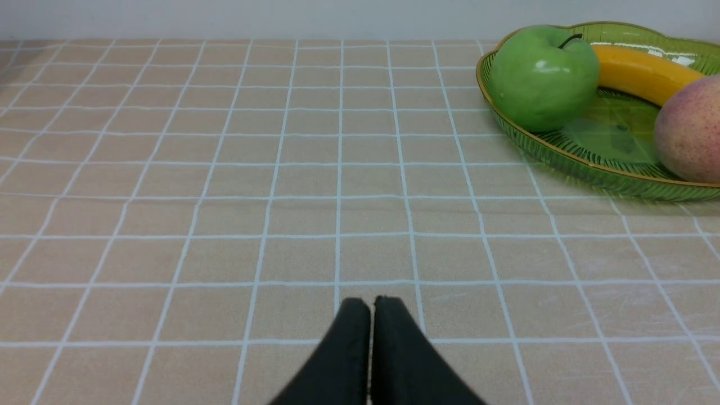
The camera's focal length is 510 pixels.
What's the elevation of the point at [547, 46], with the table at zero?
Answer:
roughly 7.1 centimeters
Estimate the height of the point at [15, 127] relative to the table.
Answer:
roughly 0.0 centimeters
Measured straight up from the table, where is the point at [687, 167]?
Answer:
roughly 1.5 centimeters
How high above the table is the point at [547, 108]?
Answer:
roughly 3.4 centimeters
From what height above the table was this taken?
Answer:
roughly 22.7 centimeters
